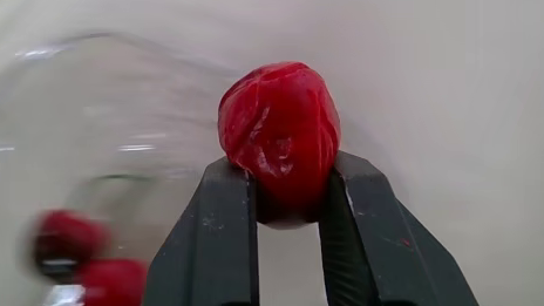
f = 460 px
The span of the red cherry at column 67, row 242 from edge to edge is 0.03 m.
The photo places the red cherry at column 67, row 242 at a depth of 0.20 m.
